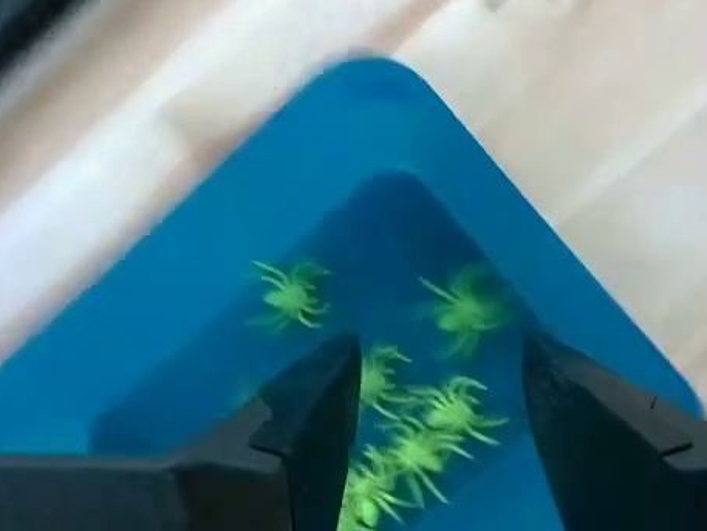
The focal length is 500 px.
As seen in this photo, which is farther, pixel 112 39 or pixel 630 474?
pixel 112 39

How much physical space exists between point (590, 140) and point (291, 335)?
0.418ft

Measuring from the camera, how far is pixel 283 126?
4.89 inches

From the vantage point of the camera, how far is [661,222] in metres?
0.16

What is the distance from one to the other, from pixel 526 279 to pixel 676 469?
11.9 centimetres

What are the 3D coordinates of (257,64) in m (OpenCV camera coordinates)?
(-0.036, -0.076, 0.194)

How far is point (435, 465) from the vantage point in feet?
0.58

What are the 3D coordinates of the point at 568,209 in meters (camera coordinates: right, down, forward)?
(0.076, -0.020, 0.170)

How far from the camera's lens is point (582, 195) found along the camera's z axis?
0.556 feet

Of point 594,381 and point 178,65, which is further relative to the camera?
point 178,65

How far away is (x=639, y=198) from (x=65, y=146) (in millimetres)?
218

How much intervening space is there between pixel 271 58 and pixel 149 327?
0.358ft

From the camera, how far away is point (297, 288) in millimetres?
184

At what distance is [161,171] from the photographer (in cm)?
20.0

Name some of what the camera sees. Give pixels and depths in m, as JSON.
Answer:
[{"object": "teal tray", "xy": [212, 298], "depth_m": 0.186}]

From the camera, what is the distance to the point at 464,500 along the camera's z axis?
17.4 cm

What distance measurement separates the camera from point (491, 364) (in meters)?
0.17
